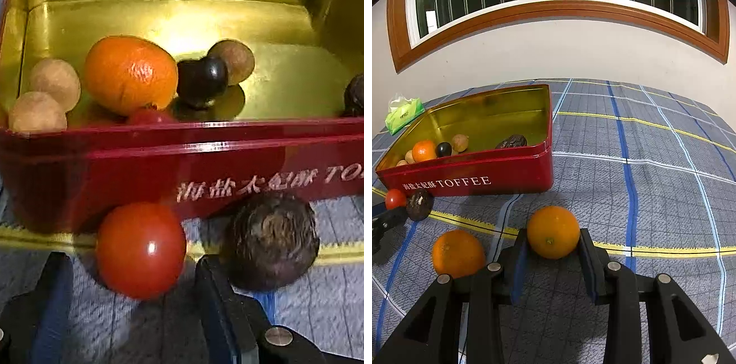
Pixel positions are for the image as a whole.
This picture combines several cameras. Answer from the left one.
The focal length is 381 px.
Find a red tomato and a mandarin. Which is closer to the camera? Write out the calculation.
Red tomato: at (141, 250), depth ≈ 10.9 cm
Mandarin: at (131, 74), depth ≈ 15.4 cm
Depths: 10.9 < 15.4
Closer to the camera: red tomato
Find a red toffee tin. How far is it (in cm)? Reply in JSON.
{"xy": [254, 173], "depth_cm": 12.6}
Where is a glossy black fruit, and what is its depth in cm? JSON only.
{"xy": [203, 81], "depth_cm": 17.1}
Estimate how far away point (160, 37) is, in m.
0.23
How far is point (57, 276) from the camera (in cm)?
10.3
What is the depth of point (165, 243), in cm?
11.0
